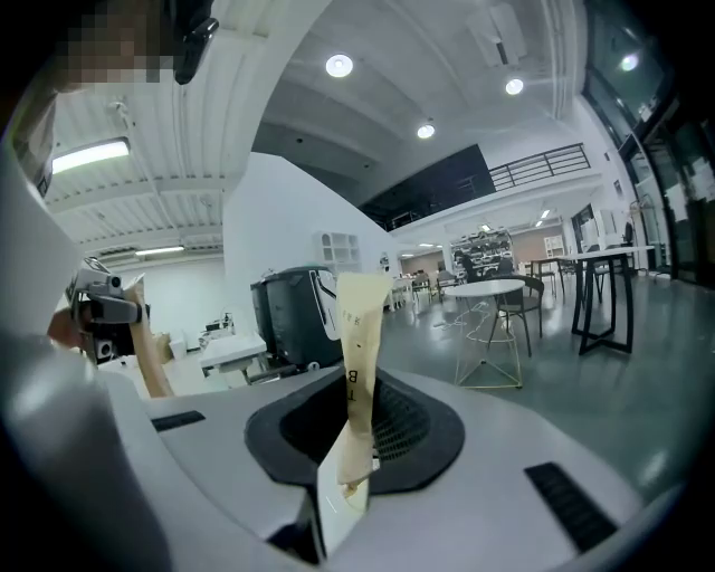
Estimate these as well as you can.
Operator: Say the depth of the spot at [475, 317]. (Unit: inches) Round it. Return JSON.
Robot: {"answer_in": 91}
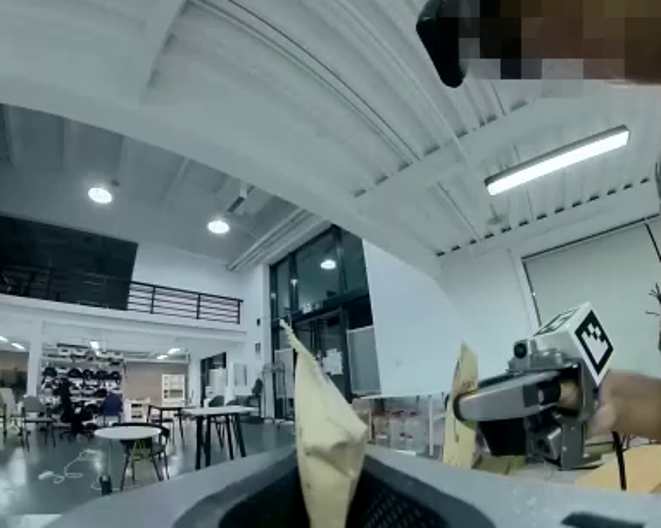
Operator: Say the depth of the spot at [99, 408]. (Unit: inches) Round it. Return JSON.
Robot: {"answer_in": 156}
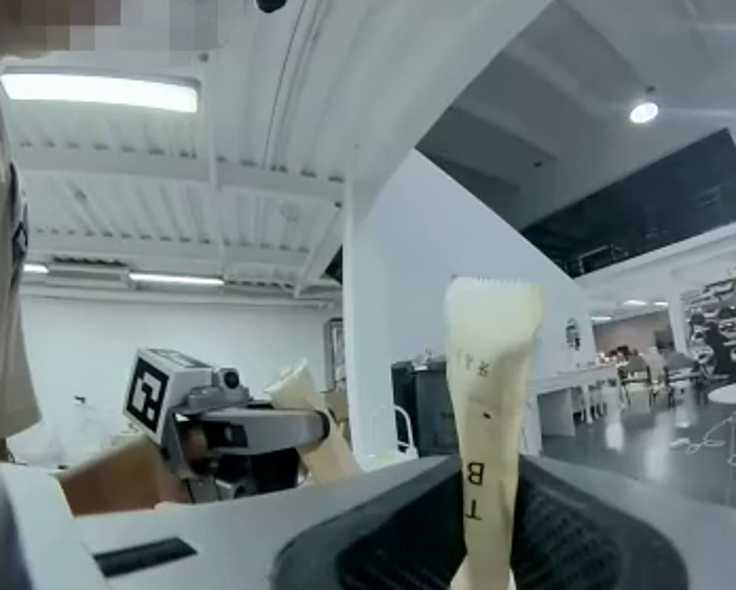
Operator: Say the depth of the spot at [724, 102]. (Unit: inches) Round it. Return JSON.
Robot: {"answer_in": 116}
